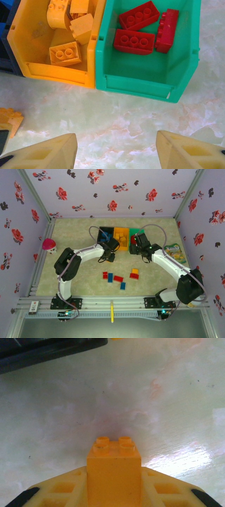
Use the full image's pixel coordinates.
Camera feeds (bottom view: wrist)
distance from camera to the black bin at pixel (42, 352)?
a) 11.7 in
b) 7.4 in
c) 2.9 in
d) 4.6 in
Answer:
c) 2.9 in
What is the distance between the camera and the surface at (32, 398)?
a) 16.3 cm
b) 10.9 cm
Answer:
b) 10.9 cm
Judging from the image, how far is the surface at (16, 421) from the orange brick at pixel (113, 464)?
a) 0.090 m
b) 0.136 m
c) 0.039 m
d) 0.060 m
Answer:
a) 0.090 m
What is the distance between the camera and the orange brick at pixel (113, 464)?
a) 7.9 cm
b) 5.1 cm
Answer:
a) 7.9 cm
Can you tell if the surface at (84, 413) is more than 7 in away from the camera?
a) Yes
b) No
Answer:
b) No
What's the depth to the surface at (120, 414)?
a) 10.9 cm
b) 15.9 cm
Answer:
a) 10.9 cm
